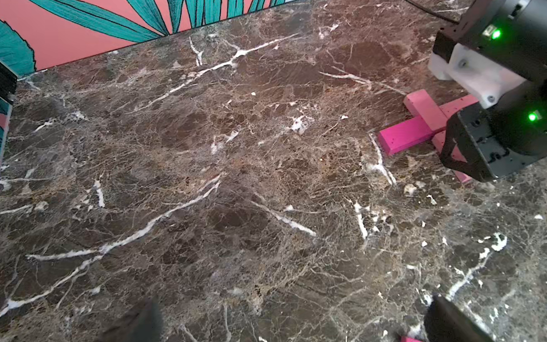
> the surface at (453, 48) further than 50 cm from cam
No
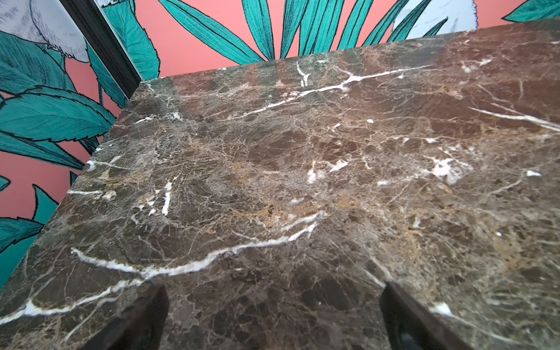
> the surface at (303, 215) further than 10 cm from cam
Yes
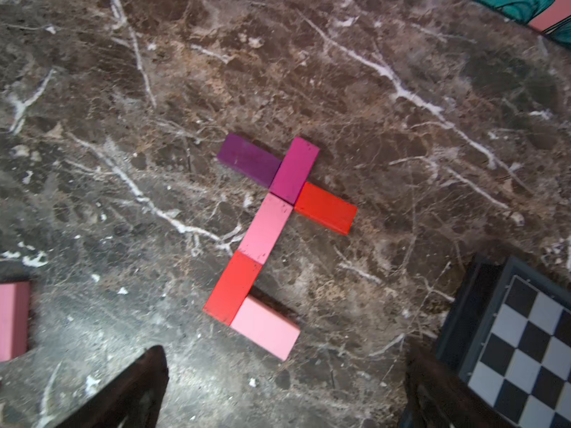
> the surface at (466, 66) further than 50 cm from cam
No
